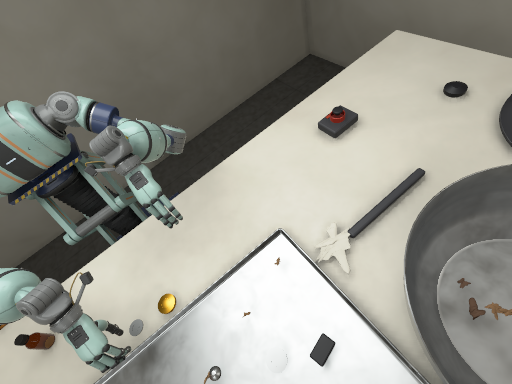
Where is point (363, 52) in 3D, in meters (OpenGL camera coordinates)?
(0.846, 1.098, -2.021)

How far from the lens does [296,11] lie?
2174 millimetres

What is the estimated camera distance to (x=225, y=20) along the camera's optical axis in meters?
1.881

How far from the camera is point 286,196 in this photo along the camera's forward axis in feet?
2.797

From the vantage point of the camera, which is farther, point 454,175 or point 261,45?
point 261,45

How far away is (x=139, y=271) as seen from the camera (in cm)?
85.1

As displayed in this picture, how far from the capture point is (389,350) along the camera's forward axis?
563 mm

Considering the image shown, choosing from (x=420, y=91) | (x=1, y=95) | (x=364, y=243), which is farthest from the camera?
(x=1, y=95)

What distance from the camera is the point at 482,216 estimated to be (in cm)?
61.8

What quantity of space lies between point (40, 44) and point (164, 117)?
814 millimetres

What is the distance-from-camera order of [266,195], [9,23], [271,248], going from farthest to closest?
[9,23]
[266,195]
[271,248]

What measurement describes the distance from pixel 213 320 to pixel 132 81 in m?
1.700

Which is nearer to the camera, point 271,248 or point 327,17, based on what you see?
point 271,248

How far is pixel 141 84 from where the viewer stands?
5.923 ft

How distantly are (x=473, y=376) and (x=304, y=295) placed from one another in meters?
0.353

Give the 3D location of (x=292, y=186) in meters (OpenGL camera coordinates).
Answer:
(0.123, 0.019, -0.867)

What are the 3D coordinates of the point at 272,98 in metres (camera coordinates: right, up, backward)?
(0.149, 0.844, -2.319)

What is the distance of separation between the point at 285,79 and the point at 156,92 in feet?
3.883

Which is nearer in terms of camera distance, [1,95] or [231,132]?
[1,95]

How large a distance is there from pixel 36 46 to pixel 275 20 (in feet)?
5.416

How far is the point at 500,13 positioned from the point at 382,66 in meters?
0.766

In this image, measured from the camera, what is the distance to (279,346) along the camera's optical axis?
0.623m

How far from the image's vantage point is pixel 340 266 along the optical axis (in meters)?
0.689
